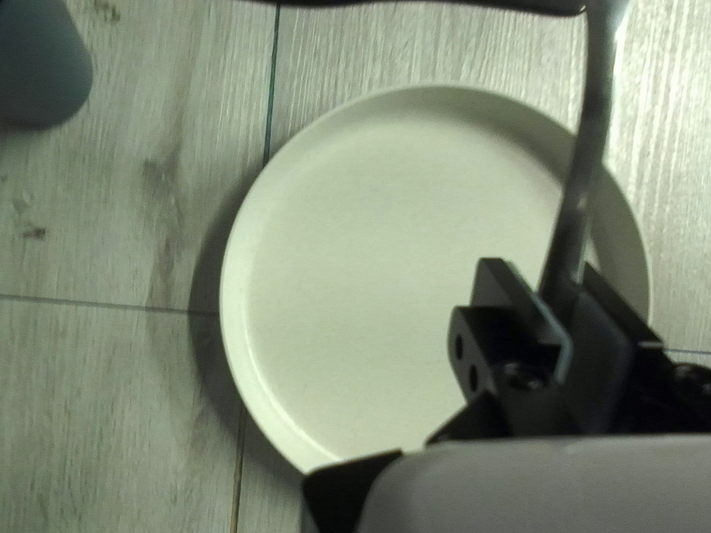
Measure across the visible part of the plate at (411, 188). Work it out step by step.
Real size ≈ 23.4 cm
Opposite edges: (270, 440), (481, 90)
Apparent size = √((481 - 270)² + (440 - 90)²) = 409 px
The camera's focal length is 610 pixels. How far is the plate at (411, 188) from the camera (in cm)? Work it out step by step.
Distance = focal length × real size / apparent size = 610 × 23.4 / 409 = 34.9 cm
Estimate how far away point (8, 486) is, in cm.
36.7
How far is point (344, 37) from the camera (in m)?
0.37
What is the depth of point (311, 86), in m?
0.37
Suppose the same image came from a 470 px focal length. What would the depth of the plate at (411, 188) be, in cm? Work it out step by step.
Distance = focal length × real size / apparent size = 470 × 23.4 / 409 = 26.9 cm
